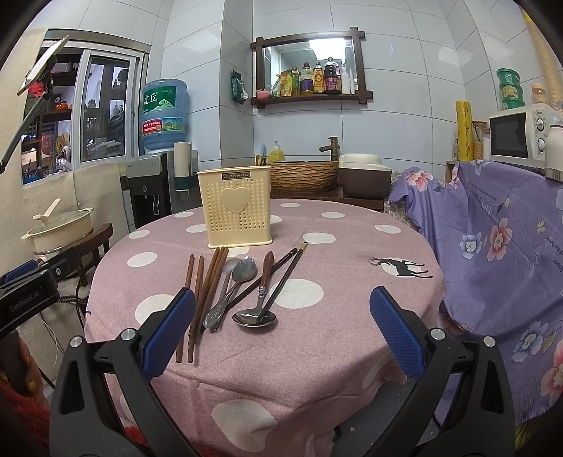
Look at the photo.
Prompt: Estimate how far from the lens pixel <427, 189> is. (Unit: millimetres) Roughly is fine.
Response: Roughly 719 mm.

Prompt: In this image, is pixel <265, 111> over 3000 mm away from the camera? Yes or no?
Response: No.

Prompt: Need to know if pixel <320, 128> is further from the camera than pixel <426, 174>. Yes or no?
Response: Yes.

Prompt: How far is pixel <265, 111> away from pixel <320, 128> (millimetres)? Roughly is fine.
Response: Roughly 388 mm.

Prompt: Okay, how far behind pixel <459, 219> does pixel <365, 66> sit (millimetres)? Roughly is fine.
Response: Roughly 295 mm.

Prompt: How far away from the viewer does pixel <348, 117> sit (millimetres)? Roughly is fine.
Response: Roughly 1155 mm.

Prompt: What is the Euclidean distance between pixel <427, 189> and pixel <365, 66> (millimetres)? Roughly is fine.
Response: Roughly 896 mm.

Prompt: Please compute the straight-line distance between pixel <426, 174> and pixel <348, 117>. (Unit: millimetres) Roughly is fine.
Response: Roughly 634 mm.

